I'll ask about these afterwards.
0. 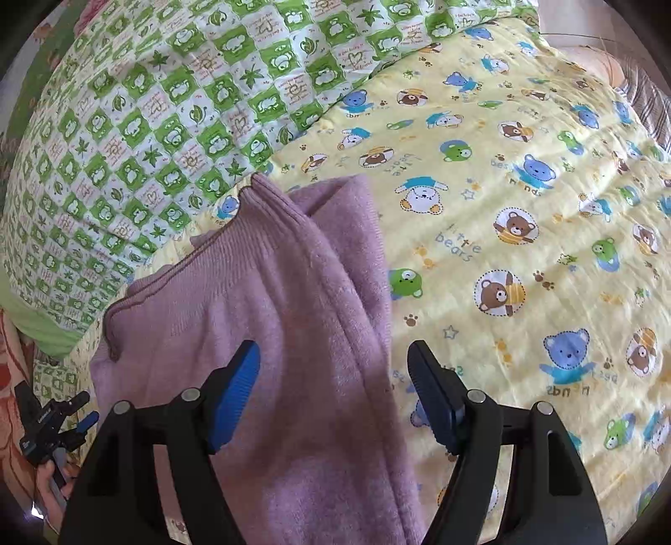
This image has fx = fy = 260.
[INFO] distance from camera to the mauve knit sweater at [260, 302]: 16.9 cm
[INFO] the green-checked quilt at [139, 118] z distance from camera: 20.3 cm
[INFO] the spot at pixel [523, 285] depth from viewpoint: 12.0 cm
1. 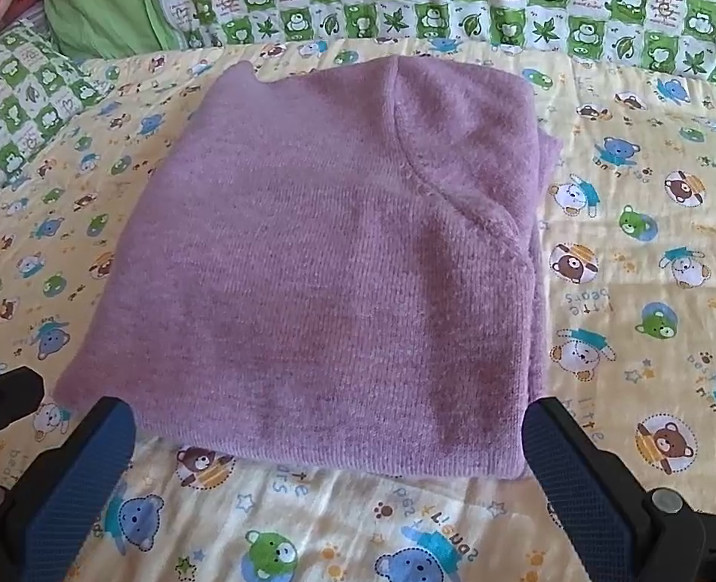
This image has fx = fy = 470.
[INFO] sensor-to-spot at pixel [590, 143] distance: 30.5 cm
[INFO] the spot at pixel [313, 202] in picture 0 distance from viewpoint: 17.5 cm
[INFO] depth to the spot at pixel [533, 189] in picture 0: 13.4 cm
